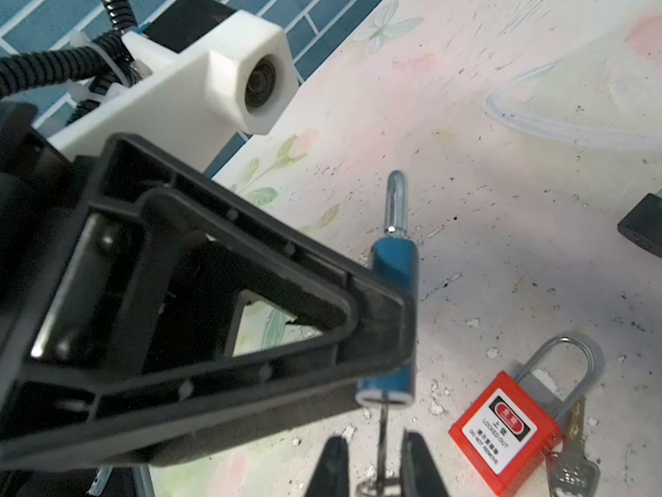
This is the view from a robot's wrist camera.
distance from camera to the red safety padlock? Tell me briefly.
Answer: Looks like 8.8 inches.
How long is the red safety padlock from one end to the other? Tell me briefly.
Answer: I'd guess 3.6 inches.
